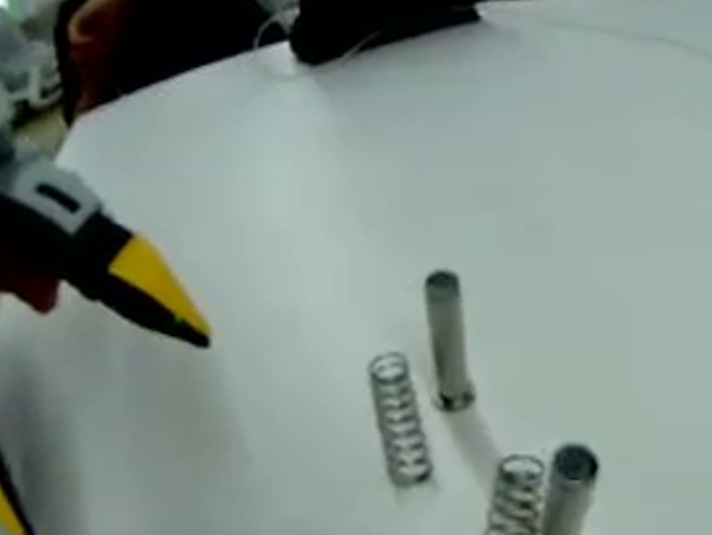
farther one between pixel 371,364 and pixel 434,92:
pixel 434,92
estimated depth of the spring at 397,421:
0.20m
